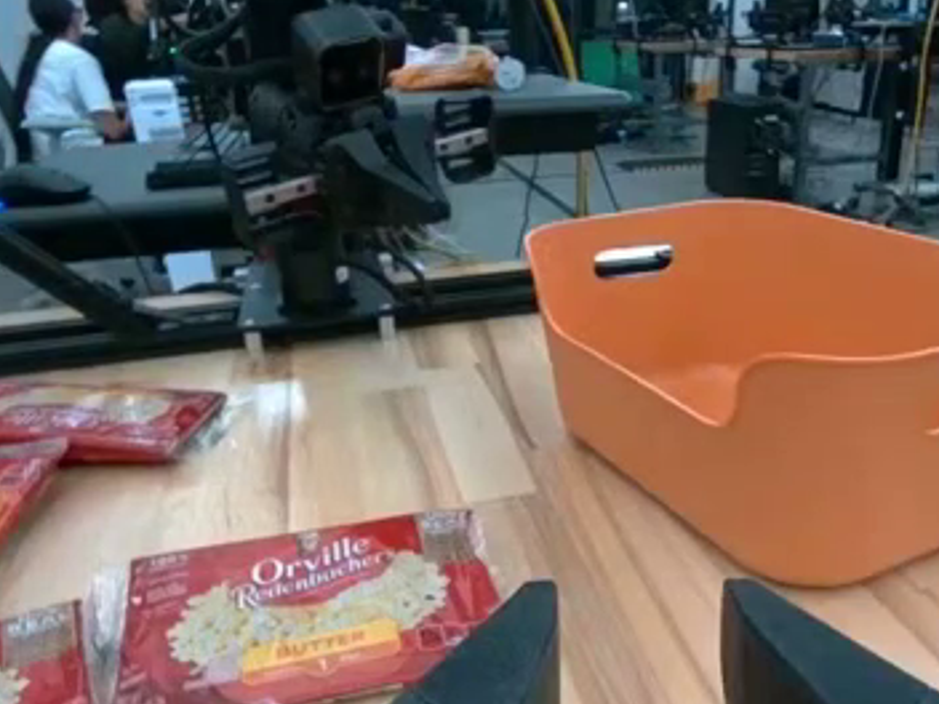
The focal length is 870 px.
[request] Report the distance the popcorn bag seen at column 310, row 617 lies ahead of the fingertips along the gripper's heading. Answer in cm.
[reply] 22.3
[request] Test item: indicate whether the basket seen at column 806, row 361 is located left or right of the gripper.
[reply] right
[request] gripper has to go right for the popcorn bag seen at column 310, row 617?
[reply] No.
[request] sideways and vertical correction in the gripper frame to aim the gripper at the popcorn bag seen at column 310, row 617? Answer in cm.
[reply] left by 12.0 and down by 13.4
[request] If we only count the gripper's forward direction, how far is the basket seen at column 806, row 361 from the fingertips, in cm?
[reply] 22.0
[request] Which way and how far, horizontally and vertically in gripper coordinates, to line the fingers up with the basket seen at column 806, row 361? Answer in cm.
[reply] right by 7.8 and down by 2.2
